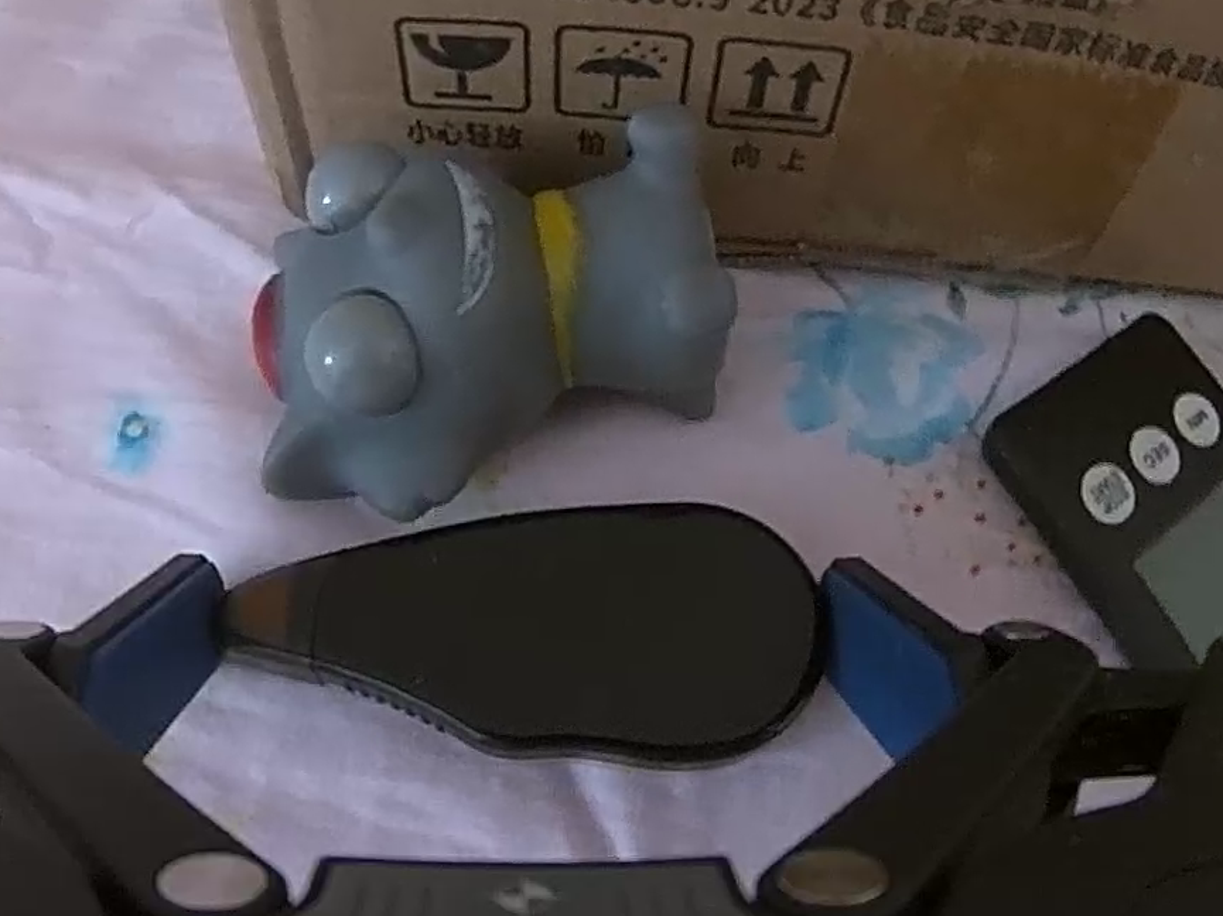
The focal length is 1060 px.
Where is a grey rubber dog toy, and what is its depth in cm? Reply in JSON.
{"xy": [492, 310], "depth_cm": 14.0}
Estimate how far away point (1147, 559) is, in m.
0.148
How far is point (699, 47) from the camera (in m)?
0.147
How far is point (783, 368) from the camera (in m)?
0.176
